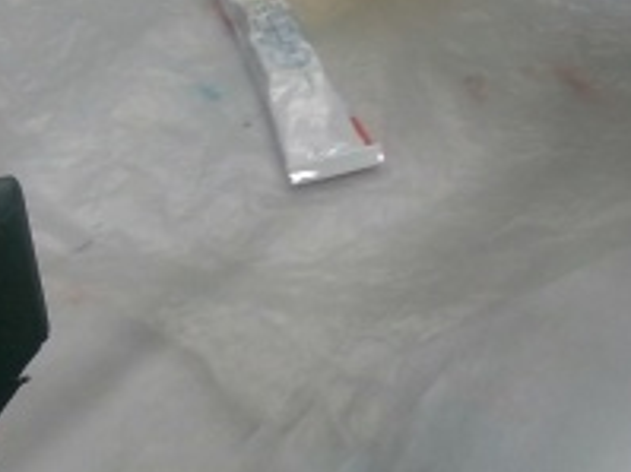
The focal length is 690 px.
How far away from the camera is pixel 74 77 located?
0.254 m

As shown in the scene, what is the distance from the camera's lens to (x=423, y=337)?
200mm

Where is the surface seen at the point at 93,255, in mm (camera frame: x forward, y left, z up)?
(209, 66, -6)

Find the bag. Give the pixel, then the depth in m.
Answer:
(470,305), 0.209 m

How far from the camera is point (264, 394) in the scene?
186 mm

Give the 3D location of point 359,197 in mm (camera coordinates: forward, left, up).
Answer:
(231, -15, 13)

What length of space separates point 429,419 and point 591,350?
5.7cm

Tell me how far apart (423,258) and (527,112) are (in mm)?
88

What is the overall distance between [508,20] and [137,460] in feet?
0.780

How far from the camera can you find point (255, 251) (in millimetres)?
214

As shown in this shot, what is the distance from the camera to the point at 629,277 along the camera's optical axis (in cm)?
22.0

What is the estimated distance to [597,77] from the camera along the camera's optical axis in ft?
0.922

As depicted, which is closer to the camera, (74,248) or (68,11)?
(74,248)

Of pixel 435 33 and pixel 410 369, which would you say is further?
pixel 435 33

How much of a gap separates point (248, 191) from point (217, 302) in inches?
1.74

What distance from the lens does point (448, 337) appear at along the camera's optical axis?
0.201 metres

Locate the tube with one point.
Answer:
(296, 61)

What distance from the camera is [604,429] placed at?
187 mm

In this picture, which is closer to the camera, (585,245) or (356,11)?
(585,245)
